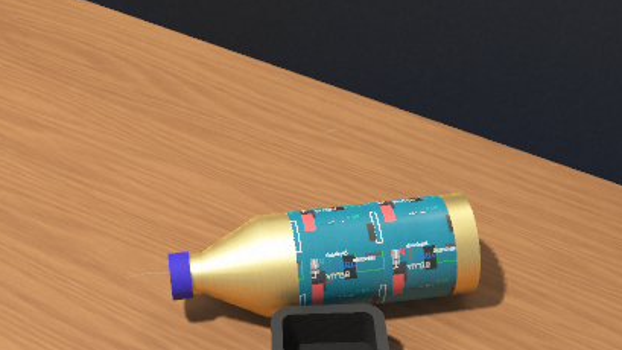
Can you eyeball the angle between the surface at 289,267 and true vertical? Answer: 41 deg
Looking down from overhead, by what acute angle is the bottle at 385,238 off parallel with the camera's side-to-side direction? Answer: 10 deg
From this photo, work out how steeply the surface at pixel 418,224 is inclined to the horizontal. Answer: 18 deg
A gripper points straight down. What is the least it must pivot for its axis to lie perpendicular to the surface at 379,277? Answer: 73 deg
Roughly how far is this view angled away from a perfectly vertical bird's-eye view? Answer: 50 deg
